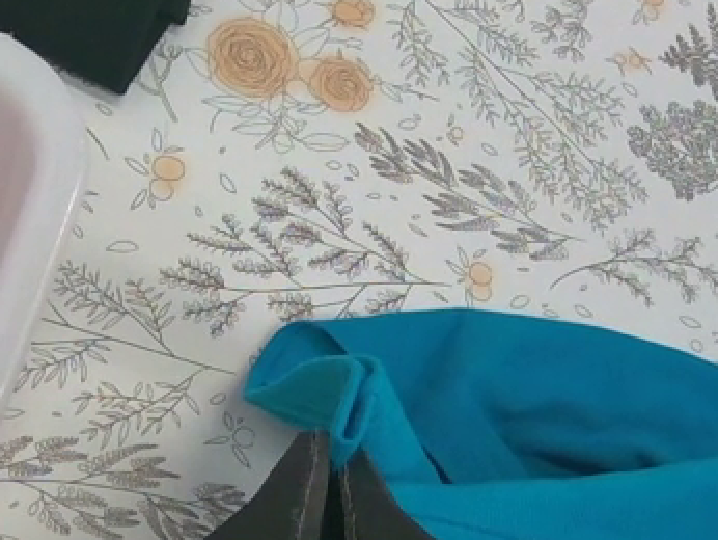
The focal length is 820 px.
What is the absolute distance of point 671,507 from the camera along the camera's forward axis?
31.1 centimetres

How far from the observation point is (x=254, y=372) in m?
0.310

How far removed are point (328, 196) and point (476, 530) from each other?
0.150m

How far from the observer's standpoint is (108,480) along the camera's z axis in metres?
0.286

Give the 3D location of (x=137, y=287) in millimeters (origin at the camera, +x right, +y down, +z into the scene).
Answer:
(-85, 7, 314)

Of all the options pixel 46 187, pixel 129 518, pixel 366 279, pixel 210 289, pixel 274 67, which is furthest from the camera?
pixel 274 67

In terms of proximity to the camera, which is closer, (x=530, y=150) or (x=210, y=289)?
(x=210, y=289)

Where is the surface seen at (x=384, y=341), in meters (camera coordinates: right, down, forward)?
(0.010, 0.028, 0.320)

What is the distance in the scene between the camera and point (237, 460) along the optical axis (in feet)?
0.988

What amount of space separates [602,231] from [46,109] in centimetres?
25.7

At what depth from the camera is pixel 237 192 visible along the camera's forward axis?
1.112 ft

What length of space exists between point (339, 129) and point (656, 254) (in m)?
0.159

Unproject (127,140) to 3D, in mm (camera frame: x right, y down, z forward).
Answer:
(-94, -52, 333)

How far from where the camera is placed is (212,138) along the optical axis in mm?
344

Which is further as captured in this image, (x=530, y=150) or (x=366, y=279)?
(x=530, y=150)

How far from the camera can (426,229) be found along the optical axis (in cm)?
35.8

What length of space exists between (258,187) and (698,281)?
211mm

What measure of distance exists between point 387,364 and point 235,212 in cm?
8.8

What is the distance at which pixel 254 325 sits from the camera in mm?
321

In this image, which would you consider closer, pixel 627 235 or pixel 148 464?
pixel 148 464

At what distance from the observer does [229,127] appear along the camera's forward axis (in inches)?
13.70

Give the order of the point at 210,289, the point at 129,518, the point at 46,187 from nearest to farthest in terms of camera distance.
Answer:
the point at 46,187
the point at 129,518
the point at 210,289

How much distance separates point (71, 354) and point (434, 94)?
0.198 meters
